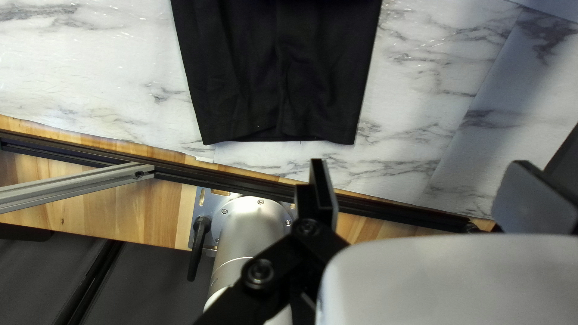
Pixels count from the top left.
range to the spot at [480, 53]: 0.378 meters.
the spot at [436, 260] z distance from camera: 0.073 meters.
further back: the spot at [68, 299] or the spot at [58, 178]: The spot at [68, 299].
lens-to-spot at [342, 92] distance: 0.388 meters.
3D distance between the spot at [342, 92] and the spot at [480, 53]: 0.169 meters.
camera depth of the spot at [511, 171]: 0.140 meters.
